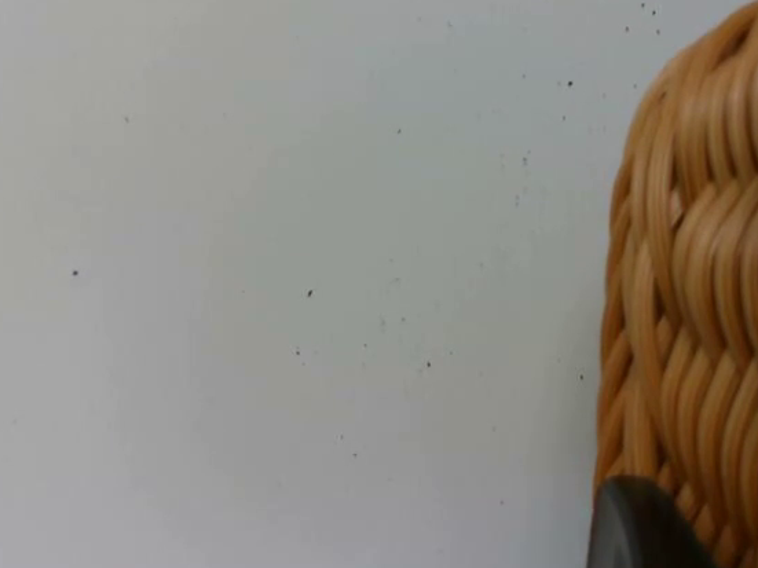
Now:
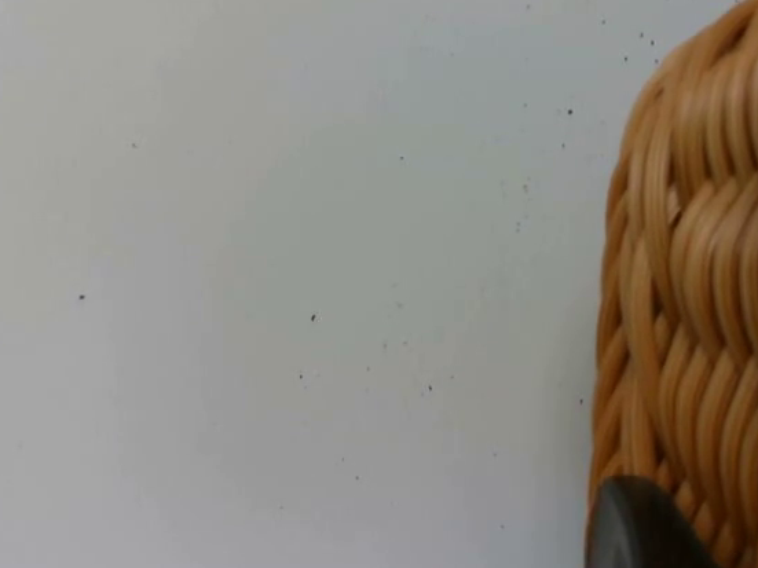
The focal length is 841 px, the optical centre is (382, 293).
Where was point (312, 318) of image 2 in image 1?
[308, 294]
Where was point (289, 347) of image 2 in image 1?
[285, 325]
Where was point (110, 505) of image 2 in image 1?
[105, 482]
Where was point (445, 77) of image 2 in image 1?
[443, 53]
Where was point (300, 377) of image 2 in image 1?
[296, 356]
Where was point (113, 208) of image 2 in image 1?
[106, 184]
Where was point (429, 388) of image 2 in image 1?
[427, 367]
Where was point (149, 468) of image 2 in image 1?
[144, 445]
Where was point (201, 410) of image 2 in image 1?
[196, 388]
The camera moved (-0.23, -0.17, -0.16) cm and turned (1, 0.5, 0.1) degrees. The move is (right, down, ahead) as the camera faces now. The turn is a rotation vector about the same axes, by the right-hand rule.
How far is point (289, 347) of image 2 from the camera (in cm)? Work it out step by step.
In image 1: (285, 325)
Lens distortion: small
With the camera's turn undone = (285, 325) rotated by (-1, -0.5, -0.1) degrees = (278, 340)
Shift in x = 278 - 289 = -11 px
Pixels from centre = 278 - 382 = -104 px
Depth = (focal length · move right - pixels from centre · move ahead) / shift = (841 · (-0.23) - (-104) · (-0.16)) / (-11) = (-193.43 - 16.64) / (-11) = -210.07 / (-11) = 19.1 cm
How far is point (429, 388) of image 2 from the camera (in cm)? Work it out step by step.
In image 1: (427, 367)
Lens distortion: small
With the camera's turn undone = (427, 367) rotated by (-1, -0.5, -0.1) degrees = (420, 382)
Shift in x = 420 - 429 = -9 px, too small to triangulate
Depth ≈ 21.4 cm
